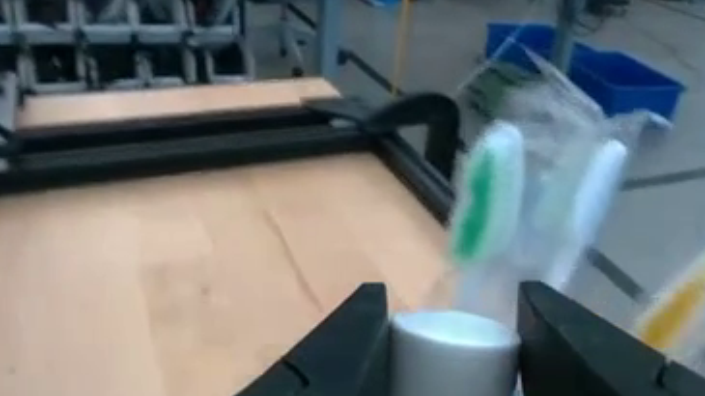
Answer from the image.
> Give the range difference of pixel (626, 78) relative to pixel (238, 331). (in centimetres) Leave out the unit.
260.4
> Guess how far pixel (644, 393) is from the lens. (in centimetres) Leave out the unit.
6.4
> is pixel (524, 395) further away than 6 cm from cam
yes
> Between pixel (172, 62) and pixel (476, 56), which is nearer the lens?
pixel (172, 62)
> Q: distance between pixel (524, 395) and pixel (626, 78)? (in centimetres) Leave out the unit.
319.9
> Camera-to-pixel (423, 163) range? (in centimetres) Leave out the unit.
49.1
